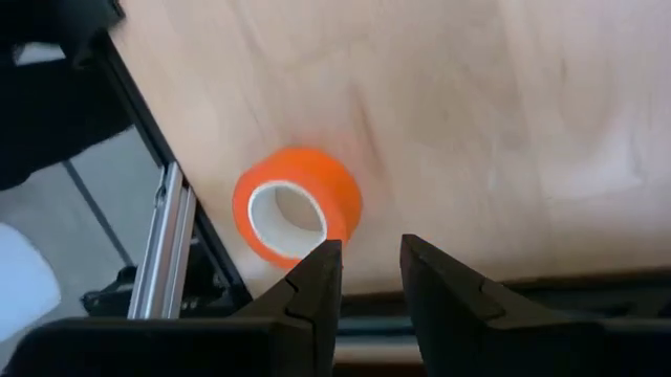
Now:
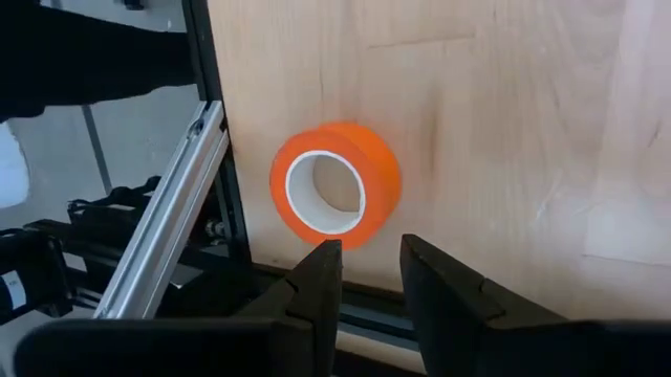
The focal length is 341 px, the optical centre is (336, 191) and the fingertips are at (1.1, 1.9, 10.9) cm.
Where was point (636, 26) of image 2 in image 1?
out of view
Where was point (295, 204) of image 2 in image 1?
[266, 238]
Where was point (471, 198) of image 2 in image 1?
[426, 184]
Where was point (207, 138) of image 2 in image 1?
[172, 200]
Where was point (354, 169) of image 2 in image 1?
[306, 190]
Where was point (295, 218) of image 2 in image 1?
[268, 251]
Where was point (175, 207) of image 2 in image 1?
[161, 268]
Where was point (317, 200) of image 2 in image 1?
[289, 228]
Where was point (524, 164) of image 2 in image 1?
[460, 136]
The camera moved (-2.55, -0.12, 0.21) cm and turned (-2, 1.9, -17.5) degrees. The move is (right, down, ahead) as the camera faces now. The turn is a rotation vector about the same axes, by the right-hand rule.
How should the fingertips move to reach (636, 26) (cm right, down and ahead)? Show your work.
Same point in image 1: out of view, so can't triangulate
Depth by eye: about 11.1 cm
Right of the camera = (x - centre x) * depth / focal length = (636 - 336) * 11.1 / 341 = 9.8 cm
Down from the camera = (y - centre y) * depth / focal length = (26 - 191) * 11.1 / 341 = -5.4 cm
Offset = (right, down, depth) - fingertips = (9.8, -5.4, 11.1) - (1.1, 1.9, 10.9) = (8.7, -7.3, 0.2) cm
Between the fingers? no
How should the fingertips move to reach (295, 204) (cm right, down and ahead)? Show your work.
Same point in image 1: (266, 238)
Lens distortion: small
Corrected for the turn = (266, 238) rotated by (2, -1.9, 17.5) degrees = (245, 201)
Shift in x = 245 - 295 = -50 px
Pixels from centre = 245 - 336 = -91 px
Depth = (focal length * move right - pixels from centre * move ahead) / shift = (341 * (-2.55) - (-91) * 0.21) / (-50) = (-869.55 - (-19.11)) / (-50) = -850.44 / (-50) = 17.0 cm
Right of the camera = (x - centre x) * depth / focal length = (295 - 336) * 17.0 / 341 = -2.0 cm
Down from the camera = (y - centre y) * depth / focal length = (204 - 191) * 17.0 / 341 = 0.6 cm
Offset = (right, down, depth) - fingertips = (-2.0, 0.6, 17.0) - (1.1, 1.9, 10.9) = (-3.1, -1.3, 6.1) cm
Between the fingers? no
